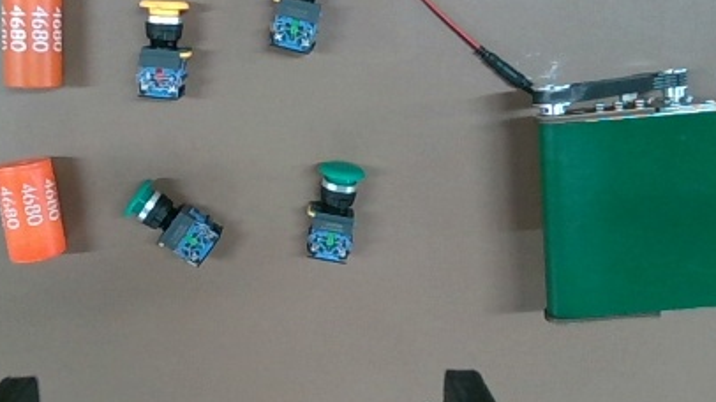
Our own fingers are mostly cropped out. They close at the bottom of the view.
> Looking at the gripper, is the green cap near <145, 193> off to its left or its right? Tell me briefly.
Left for the green cap near <145, 193>.
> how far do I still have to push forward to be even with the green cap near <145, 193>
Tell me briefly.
The green cap near <145, 193> is 398 millimetres ahead.
